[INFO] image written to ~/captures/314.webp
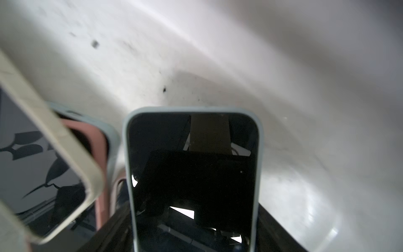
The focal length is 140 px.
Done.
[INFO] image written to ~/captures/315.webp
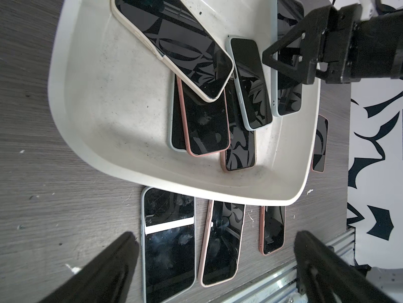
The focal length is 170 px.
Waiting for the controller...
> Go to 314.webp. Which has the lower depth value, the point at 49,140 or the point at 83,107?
the point at 49,140
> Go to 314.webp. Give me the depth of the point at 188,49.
approx. 9.3 centimeters
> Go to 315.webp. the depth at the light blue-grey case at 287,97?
approx. 24.2 centimeters
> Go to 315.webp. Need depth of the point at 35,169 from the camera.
approx. 17.2 centimeters
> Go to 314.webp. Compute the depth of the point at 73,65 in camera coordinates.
approx. 10.6 centimeters
